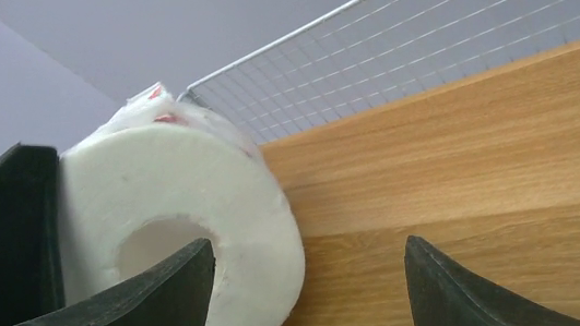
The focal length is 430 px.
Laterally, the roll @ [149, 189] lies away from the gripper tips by 2.4 in left.
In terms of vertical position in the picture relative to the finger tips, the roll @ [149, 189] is further up.
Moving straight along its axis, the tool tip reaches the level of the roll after 0.9 in.
